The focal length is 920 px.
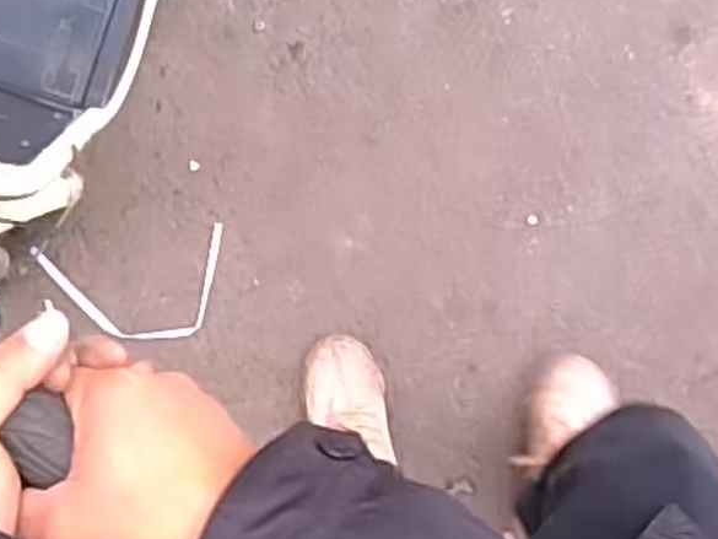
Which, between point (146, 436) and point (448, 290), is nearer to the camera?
point (146, 436)

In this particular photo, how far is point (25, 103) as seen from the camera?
1053 millimetres

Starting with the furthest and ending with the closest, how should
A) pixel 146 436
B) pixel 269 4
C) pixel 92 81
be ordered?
pixel 269 4, pixel 92 81, pixel 146 436

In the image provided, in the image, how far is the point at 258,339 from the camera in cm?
135.5

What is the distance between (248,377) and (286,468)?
1029 mm

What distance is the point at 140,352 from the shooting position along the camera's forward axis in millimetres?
1356

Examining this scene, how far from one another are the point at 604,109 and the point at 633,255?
0.204m

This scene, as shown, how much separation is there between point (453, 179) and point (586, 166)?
0.590 ft

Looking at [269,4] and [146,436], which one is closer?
[146,436]

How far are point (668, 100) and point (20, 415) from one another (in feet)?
3.609

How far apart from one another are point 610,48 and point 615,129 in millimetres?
110

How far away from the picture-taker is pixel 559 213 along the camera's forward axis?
1297mm

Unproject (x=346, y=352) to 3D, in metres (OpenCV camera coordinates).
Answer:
(-0.021, 0.116, 1.321)

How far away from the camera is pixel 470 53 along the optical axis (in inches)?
50.38

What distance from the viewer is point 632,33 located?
1265 millimetres

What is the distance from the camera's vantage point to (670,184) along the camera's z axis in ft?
4.233

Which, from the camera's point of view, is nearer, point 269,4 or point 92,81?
point 92,81

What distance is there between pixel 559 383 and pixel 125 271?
0.632 metres

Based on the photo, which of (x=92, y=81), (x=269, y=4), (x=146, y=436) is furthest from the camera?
(x=269, y=4)

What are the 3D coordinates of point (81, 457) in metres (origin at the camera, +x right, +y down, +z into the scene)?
(-0.111, 0.074, 0.363)

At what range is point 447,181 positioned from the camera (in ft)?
4.255

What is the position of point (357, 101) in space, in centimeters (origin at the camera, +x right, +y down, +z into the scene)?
(-0.4, -24.1, 130.3)

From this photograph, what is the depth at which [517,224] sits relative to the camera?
4.241 ft
